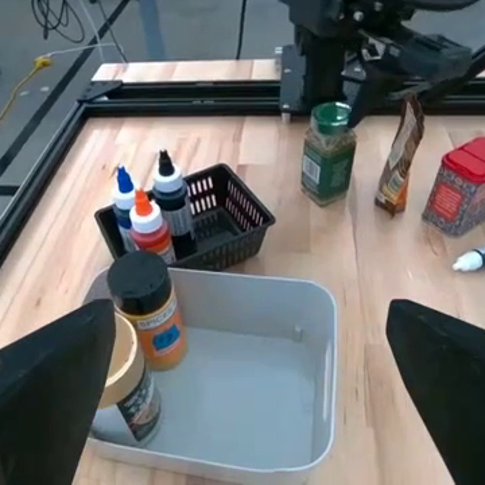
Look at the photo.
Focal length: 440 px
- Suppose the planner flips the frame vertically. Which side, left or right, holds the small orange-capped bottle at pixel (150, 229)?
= left
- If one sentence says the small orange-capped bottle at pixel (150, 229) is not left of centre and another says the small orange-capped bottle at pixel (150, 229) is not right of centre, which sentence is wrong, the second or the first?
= the first
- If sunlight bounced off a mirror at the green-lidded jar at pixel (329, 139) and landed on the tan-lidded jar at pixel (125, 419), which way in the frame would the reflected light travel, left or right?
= left
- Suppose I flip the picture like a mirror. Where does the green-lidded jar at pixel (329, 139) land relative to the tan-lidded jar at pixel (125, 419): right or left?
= left
